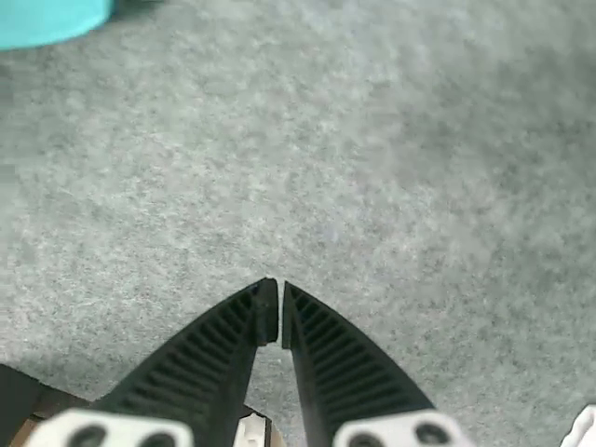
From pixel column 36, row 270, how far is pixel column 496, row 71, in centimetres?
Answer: Roughly 24.9 cm.
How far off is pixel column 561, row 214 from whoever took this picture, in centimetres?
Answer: Roughly 20.4 cm.
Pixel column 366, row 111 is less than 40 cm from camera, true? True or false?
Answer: True.
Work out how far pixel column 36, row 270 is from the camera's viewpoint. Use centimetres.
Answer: Roughly 22.9 cm.
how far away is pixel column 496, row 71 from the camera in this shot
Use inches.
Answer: Roughly 6.9 in.
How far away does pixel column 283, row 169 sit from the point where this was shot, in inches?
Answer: Roughly 7.8 in.
